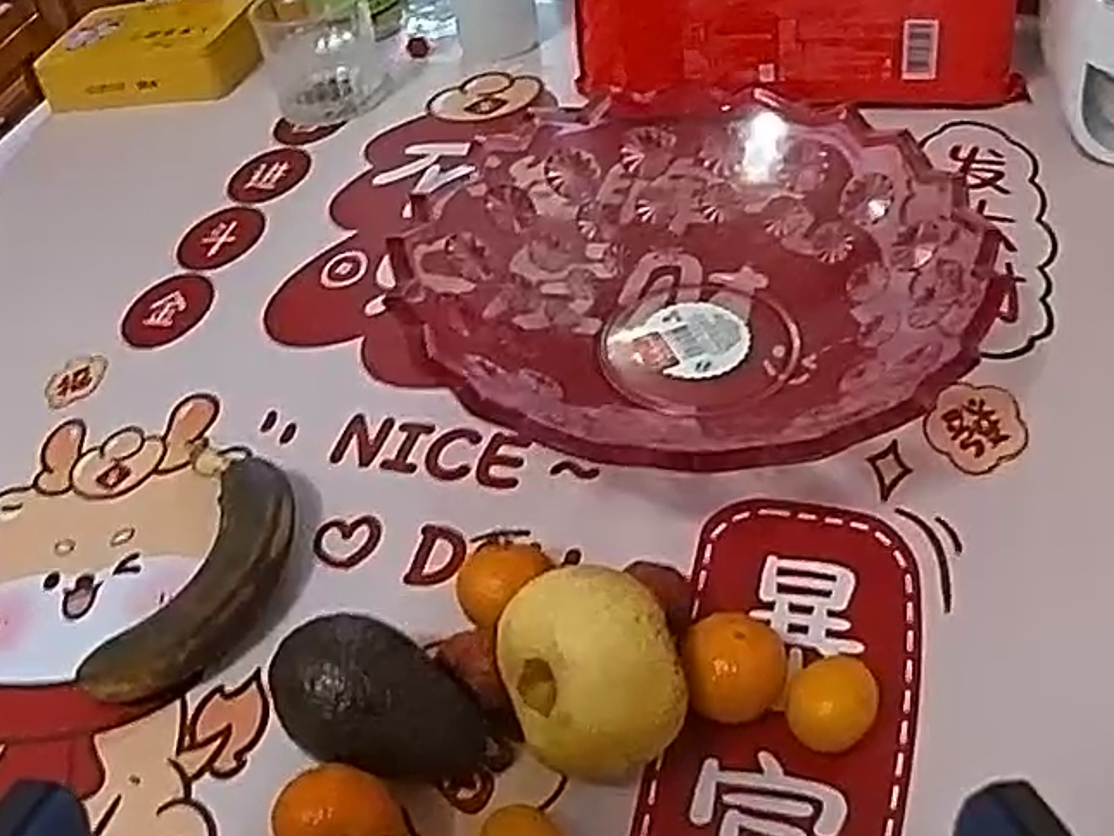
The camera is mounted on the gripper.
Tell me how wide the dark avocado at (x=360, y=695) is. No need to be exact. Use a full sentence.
Side to side, the width of the dark avocado at (x=360, y=695) is about 5 cm.
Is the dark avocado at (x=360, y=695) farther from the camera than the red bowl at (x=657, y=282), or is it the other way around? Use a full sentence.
Between the dark avocado at (x=360, y=695) and the red bowl at (x=657, y=282), the object deeper in the scene is the red bowl.
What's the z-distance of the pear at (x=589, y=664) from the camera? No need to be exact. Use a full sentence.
Seen from the camera, the pear at (x=589, y=664) lies at a depth of 33 cm.
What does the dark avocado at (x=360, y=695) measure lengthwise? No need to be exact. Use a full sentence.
Taking its longest dimension, the dark avocado at (x=360, y=695) measures about 8 cm.
